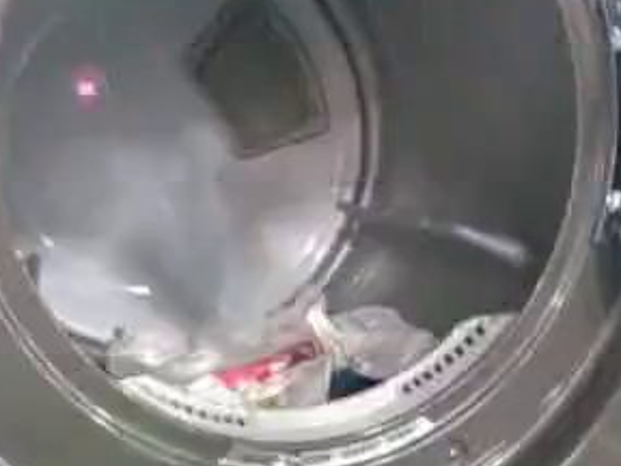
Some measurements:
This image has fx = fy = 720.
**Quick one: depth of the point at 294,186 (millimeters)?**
225 millimeters

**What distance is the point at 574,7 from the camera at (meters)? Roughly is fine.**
0.20 meters

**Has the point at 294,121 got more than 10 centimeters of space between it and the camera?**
Yes

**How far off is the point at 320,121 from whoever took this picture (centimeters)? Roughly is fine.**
22 centimeters

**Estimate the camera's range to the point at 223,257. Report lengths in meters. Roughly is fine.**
0.22 meters

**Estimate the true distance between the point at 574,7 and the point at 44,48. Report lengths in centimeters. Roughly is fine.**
15 centimeters

